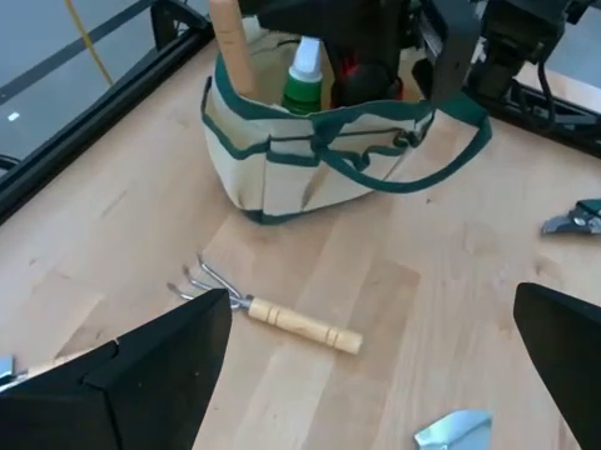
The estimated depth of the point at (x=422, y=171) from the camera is 45.2 centimeters.
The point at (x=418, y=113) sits 29.6 centimeters from the camera.
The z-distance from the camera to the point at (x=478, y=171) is 46.2 centimeters.
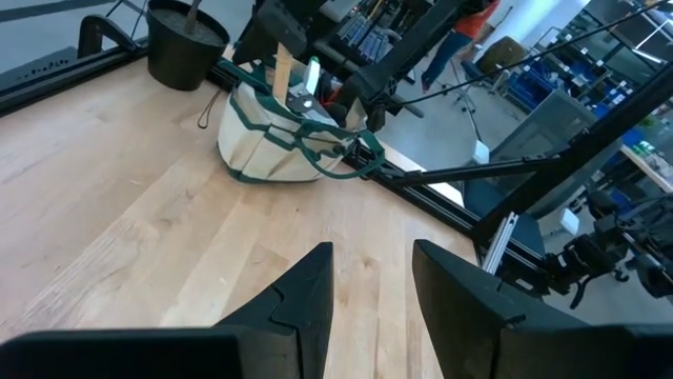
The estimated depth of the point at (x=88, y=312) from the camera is 28.3 centimeters.
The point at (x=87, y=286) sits 29.5 centimeters from the camera.
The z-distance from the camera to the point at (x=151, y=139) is 44.8 centimeters.
